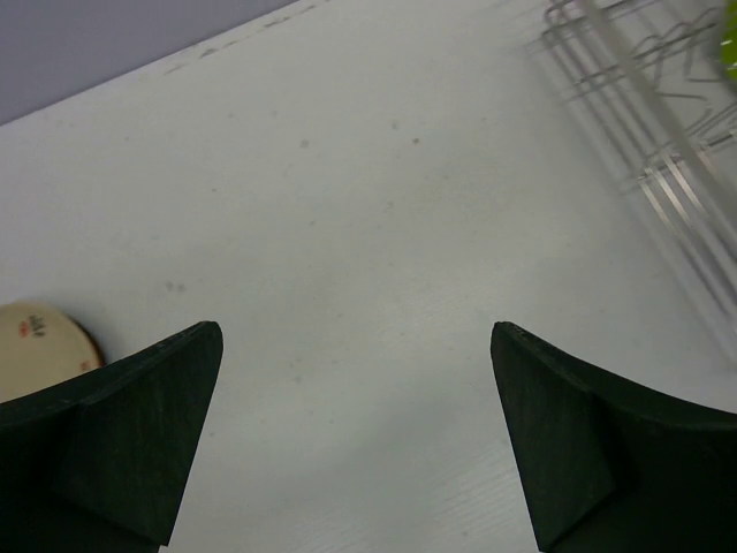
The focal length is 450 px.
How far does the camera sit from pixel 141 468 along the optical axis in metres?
0.100

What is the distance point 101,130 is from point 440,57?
1.138ft

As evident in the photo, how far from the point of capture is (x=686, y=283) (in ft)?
1.287

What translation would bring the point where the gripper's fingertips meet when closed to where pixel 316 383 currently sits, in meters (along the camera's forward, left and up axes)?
(0.234, 0.041, -0.069)

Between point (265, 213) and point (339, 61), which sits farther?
point (339, 61)

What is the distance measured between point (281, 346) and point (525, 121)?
31.3 cm

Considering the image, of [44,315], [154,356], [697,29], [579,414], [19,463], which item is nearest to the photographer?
[19,463]

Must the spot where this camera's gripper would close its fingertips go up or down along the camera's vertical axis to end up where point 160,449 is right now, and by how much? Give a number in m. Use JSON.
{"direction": "down", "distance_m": 0.024}

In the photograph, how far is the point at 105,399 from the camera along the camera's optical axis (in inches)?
3.41

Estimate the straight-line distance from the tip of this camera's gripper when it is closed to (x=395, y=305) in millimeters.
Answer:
248

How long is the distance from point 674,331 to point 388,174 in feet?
0.941

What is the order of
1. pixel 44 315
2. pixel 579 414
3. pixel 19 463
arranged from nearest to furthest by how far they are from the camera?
pixel 19 463, pixel 579 414, pixel 44 315

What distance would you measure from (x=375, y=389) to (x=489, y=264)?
0.149m

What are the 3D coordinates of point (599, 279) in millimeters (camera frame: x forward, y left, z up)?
(396, -201, 3)

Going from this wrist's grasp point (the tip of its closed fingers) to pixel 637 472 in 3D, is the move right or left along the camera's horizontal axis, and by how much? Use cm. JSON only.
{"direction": "right", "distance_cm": 4.6}

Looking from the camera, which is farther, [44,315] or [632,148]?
[632,148]

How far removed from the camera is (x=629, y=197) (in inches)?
16.20

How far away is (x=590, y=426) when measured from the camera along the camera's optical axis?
0.082 metres

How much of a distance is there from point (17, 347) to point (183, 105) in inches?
10.55

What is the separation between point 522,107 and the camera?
436 mm

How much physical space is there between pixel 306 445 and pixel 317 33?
0.402 m

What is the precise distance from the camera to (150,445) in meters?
0.104

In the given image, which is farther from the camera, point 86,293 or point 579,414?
point 86,293

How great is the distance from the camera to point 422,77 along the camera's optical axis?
1.466ft

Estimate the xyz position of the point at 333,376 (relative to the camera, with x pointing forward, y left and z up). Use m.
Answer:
(0.384, 0.033, -0.080)

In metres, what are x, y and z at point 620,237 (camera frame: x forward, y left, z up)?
(0.403, -0.224, 0.040)

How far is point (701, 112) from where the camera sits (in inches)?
16.86
